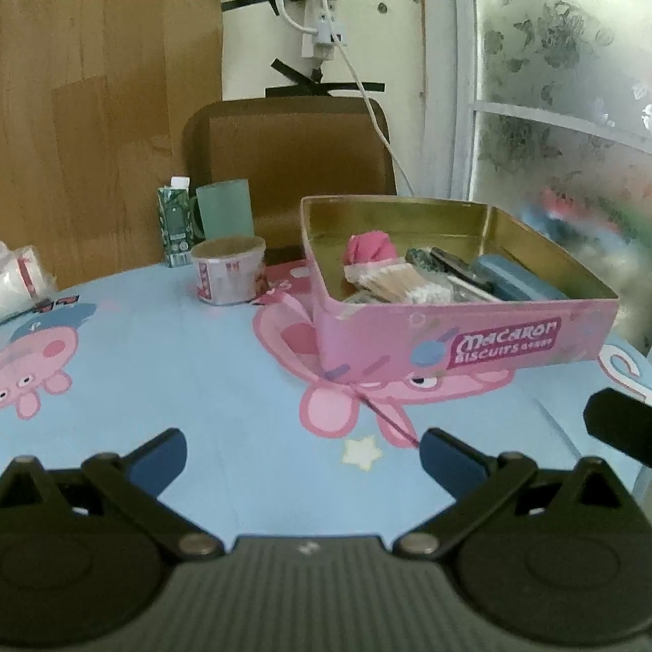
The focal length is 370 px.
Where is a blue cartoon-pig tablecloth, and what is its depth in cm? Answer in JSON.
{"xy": [178, 371], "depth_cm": 29.3}
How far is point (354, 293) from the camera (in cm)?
37.0
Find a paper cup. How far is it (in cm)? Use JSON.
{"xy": [228, 271], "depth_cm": 36.4}
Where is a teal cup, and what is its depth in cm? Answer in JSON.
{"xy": [225, 207], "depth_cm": 49.6}
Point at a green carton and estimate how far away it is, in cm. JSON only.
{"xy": [173, 226], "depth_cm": 48.2}
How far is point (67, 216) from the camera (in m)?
0.46
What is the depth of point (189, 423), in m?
0.25
